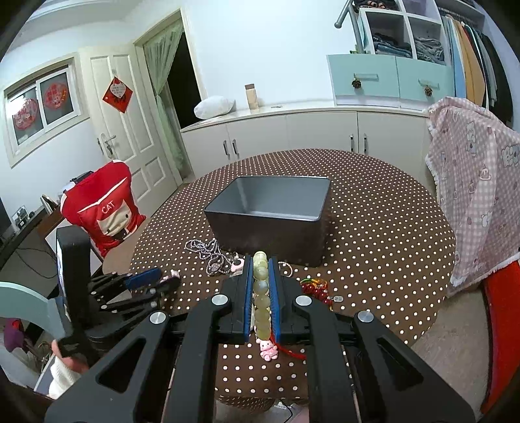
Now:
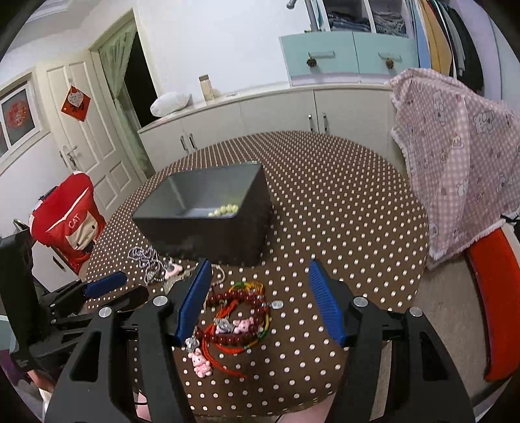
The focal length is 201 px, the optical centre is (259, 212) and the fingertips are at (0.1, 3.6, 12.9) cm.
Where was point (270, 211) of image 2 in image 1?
[329, 221]
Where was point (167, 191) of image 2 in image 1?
[235, 191]
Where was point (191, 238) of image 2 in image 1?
[261, 236]
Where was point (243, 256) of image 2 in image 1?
[311, 257]
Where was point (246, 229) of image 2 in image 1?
[320, 234]
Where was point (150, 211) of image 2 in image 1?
[221, 207]
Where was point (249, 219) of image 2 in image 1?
[322, 225]
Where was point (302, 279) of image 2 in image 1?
[357, 280]
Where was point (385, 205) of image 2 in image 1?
[423, 226]
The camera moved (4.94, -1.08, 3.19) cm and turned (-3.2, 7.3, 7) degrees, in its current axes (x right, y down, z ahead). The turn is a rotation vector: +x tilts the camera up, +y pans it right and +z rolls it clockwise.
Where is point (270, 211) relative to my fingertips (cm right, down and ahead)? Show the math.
Match in image 1: (329, 221)
Lens distortion: too large to triangulate
Estimated depth ≈ 24.1 cm
Right of the camera = (x − centre x) × depth / focal length = (270 − 259) × 24.1 / 201 = 1.3 cm
Down from the camera = (y − centre y) × depth / focal length = (211 − 212) × 24.1 / 201 = -0.1 cm
From the fingertips = (right, down, depth) − fingertips = (1.3, -0.1, 24.1) − (0.1, 3.6, 12.9) = (1.2, -3.7, 11.2) cm
Between the fingers? no
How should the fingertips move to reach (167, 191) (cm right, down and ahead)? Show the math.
Match in image 1: (235, 191)
Lens distortion: too large to triangulate
Estimated depth ≈ 25.8 cm
Right of the camera ≈ -12.8 cm
Down from the camera ≈ -2.9 cm
From the fingertips = (right, down, depth) − fingertips = (-12.8, -2.9, 25.8) − (0.1, 3.6, 12.9) = (-12.9, -6.5, 12.9) cm
Between the fingers? no
